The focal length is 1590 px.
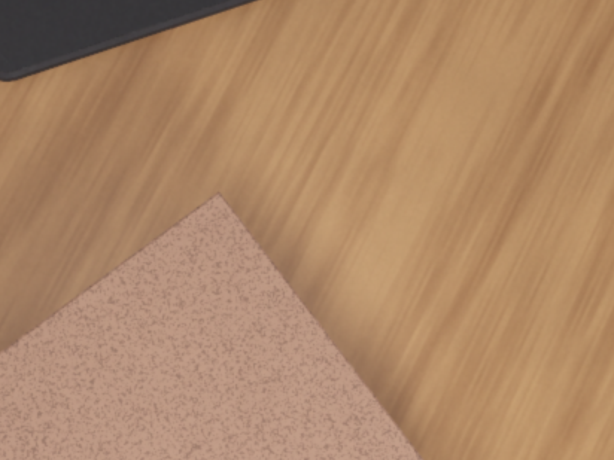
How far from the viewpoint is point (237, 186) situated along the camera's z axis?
0.593 m

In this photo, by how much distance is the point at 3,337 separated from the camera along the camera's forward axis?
0.569 m

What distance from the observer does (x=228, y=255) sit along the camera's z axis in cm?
53.9

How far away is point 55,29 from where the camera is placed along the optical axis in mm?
583

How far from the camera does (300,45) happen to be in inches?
23.86
